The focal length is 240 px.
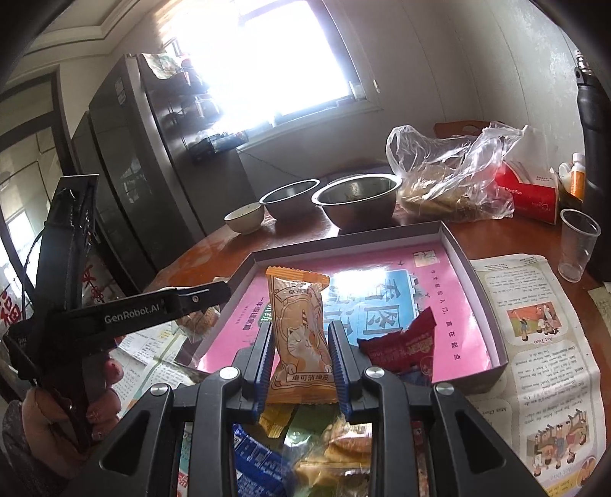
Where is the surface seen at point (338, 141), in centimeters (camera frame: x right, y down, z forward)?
(20.1, -72.0, 119.7)

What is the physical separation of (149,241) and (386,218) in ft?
4.06

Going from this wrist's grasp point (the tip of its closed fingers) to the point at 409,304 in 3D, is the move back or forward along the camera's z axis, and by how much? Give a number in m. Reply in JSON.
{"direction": "forward", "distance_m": 0.094}

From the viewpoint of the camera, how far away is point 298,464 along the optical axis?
110mm

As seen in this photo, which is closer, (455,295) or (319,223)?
(455,295)

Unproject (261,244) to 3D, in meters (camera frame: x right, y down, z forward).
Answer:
(-0.094, -0.051, 0.520)

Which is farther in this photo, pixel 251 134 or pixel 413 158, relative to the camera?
pixel 251 134

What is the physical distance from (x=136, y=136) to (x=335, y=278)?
1.09 metres

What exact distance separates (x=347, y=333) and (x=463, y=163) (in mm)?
266

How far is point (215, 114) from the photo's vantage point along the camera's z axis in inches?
37.48

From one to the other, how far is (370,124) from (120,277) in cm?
205.3

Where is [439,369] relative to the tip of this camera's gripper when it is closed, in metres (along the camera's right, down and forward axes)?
(0.107, 0.045, 0.022)

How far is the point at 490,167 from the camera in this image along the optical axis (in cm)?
21.4

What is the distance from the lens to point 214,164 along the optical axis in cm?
112.0

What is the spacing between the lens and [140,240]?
43.89 inches

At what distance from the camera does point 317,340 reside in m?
0.11

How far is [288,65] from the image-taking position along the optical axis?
1.03 m

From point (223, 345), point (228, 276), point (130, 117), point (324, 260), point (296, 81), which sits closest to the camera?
point (223, 345)

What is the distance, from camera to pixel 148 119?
710 millimetres

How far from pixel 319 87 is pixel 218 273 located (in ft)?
4.23

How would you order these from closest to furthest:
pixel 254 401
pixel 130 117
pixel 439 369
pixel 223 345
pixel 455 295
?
pixel 254 401
pixel 439 369
pixel 455 295
pixel 223 345
pixel 130 117

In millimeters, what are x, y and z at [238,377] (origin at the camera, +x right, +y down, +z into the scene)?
(-23, 39, 75)

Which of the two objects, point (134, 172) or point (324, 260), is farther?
point (134, 172)

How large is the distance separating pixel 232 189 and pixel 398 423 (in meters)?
1.38

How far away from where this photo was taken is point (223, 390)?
6.8 centimetres

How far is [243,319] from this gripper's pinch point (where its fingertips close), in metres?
0.18

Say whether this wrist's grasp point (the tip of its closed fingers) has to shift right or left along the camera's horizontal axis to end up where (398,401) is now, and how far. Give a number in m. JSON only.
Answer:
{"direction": "right", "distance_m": 0.029}
